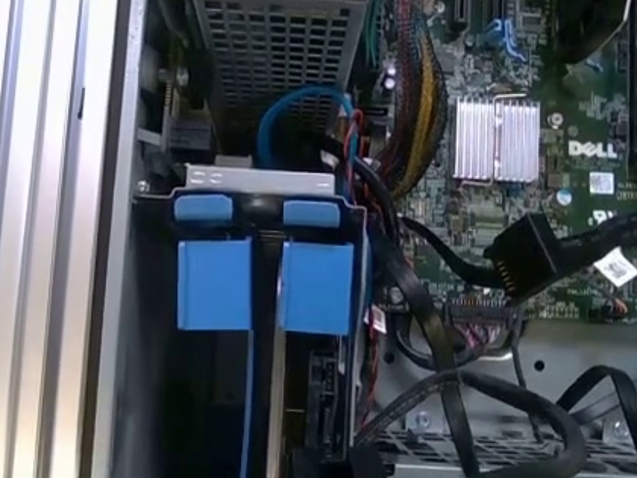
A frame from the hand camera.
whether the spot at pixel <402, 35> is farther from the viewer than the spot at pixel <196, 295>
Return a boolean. true
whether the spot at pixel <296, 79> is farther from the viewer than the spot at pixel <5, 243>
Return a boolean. false
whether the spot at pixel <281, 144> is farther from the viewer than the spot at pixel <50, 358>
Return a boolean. false
